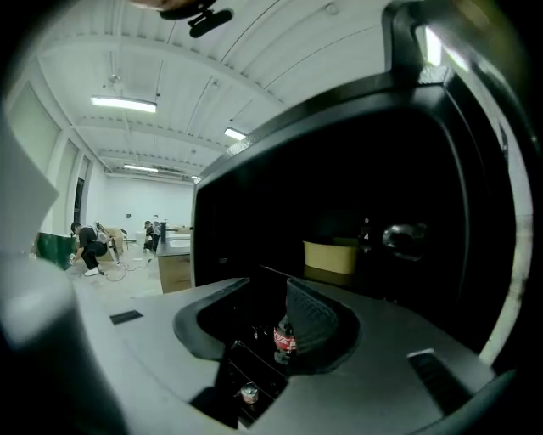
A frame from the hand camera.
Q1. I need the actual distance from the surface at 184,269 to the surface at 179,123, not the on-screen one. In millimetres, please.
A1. 3076 millimetres

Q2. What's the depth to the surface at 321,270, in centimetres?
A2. 20.7 centimetres

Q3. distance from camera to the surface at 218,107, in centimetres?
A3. 181.8 centimetres

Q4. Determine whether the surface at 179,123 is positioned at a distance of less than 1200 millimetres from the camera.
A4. nope

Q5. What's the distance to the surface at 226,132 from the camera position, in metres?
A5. 2.171 metres

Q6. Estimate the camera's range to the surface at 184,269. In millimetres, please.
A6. 716 millimetres

